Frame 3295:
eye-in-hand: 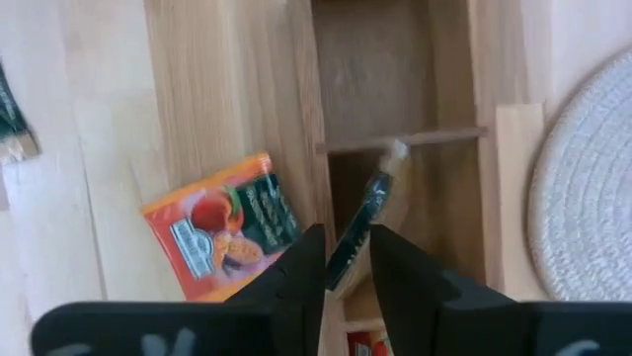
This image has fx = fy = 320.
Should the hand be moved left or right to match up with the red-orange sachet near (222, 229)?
left
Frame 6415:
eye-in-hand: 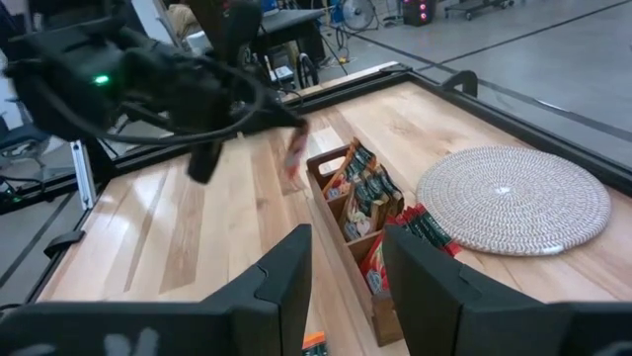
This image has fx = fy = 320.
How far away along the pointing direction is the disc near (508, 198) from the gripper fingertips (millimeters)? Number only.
242
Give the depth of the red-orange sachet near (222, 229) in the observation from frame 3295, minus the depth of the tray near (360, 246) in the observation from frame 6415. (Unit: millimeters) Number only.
-145
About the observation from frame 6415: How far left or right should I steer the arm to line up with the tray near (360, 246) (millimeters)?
right by 33
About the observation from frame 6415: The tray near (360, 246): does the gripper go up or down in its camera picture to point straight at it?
down
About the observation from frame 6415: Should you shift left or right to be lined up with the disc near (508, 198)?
right
